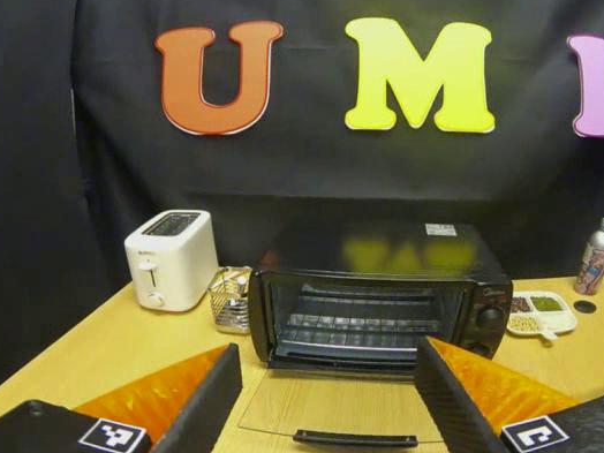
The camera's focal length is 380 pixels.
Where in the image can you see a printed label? (595, 256)
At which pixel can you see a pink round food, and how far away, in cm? Not in the image
